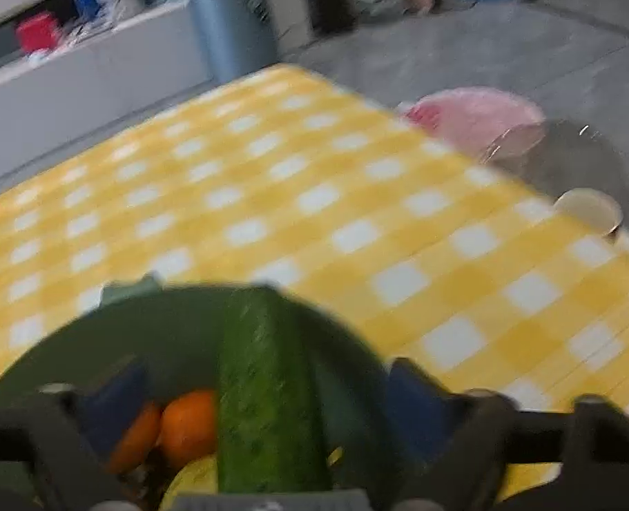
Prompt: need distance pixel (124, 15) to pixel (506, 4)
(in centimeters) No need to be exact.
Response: 157cm

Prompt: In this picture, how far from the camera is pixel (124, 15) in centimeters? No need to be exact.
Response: 157cm

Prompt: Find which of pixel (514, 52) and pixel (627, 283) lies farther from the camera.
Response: pixel (514, 52)

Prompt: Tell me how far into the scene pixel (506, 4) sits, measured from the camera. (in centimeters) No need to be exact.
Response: 196cm

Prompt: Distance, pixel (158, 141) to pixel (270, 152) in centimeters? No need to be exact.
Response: 15cm

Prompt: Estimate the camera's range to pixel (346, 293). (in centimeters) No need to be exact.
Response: 32cm

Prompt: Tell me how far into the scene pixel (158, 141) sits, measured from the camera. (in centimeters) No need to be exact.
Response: 54cm

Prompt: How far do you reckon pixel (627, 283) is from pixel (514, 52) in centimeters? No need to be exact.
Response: 155cm

